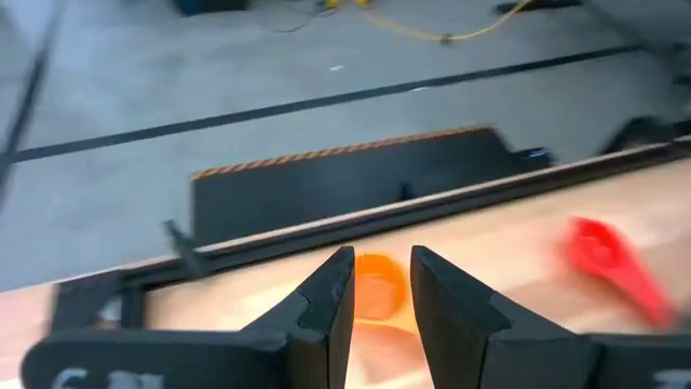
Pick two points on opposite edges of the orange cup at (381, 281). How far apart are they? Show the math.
Real size ≈ 6.8 cm
Edge pixels: (381, 253), (381, 320)
Apparent size = 320 - 253 = 67 px
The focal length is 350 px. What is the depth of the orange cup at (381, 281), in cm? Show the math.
Distance = focal length · real size / apparent size = 350 · 6.8 / 67 = 35.5 cm
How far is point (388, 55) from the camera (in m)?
2.07
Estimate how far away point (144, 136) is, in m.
1.62
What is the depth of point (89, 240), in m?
1.29
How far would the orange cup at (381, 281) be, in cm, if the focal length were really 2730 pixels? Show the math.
Distance = focal length · real size / apparent size = 2730 · 6.8 / 67 = 277.1 cm
